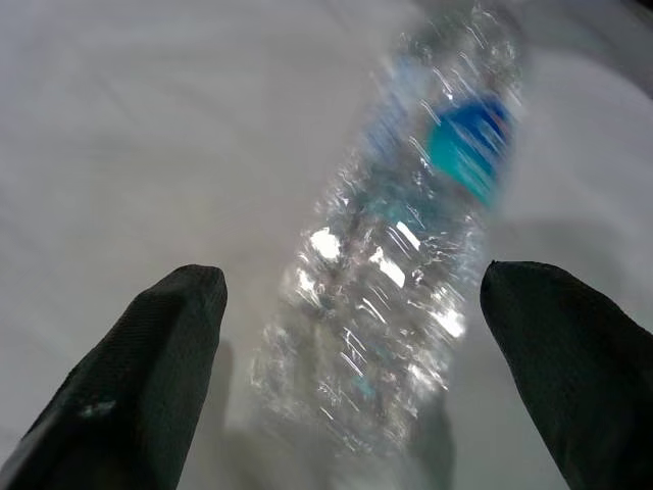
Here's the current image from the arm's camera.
If I'm looking through this camera, how far away is the surface at (x=393, y=83)?
Answer:
Depth: 16.8 cm.
how far is the surface at (x=588, y=183) from the surface at (x=186, y=304) in real life
Answer:
15.4 cm
Can you tell me which is farther away, the surface at (x=384, y=424) or the surface at (x=588, y=183)?
Answer:
Looks like the surface at (x=588, y=183).
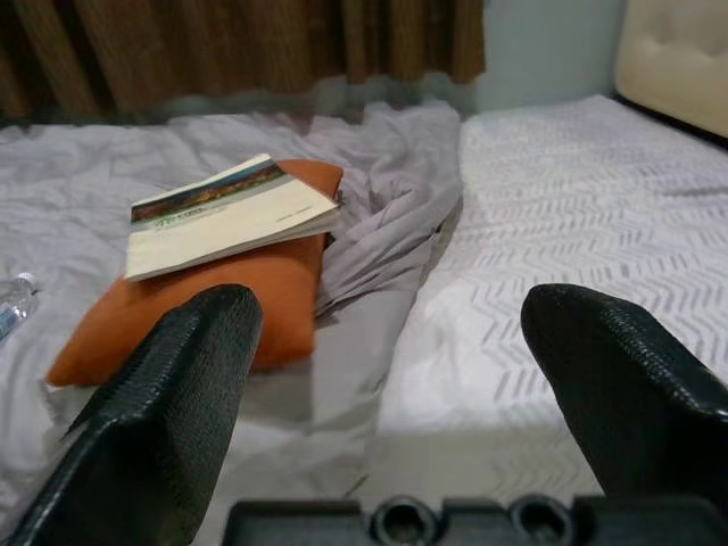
If I'm looking through this camera, how far away is the surface at (x=84, y=248)?
Answer:
Depth: 72.2 cm.
how far is the surface at (x=448, y=255) from the surface at (x=501, y=445) in real life
Answer:
28.4 cm
Can you tell me which is farther away, the surface at (x=127, y=66) or the surface at (x=487, y=428)?
Answer:
Looks like the surface at (x=127, y=66).
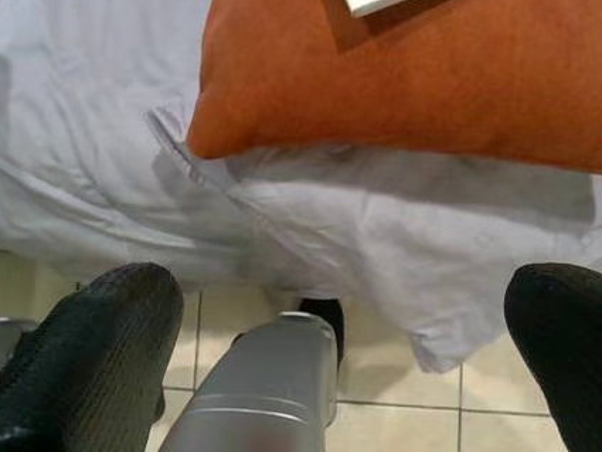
If I'm looking through this camera, how far away is the surface at (x=306, y=27)?
Answer:
Depth: 26.1 cm.
how far is the surface at (x=165, y=139) from the surface at (x=306, y=27) in real life
Answer:
12.5 cm
Can you tell me which is farther away, the surface at (x=557, y=364) or the surface at (x=560, y=70)?
Answer:
Looks like the surface at (x=560, y=70).
